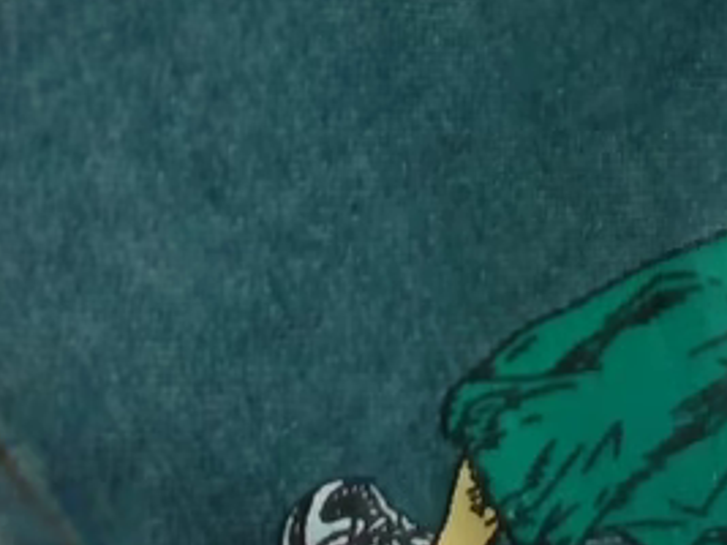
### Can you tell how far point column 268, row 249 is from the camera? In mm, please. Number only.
195

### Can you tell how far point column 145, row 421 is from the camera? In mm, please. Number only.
192

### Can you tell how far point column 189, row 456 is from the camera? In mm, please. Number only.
193

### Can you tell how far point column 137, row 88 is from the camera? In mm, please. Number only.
192

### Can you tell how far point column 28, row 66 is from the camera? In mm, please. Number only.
188

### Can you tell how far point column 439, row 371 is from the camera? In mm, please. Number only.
199

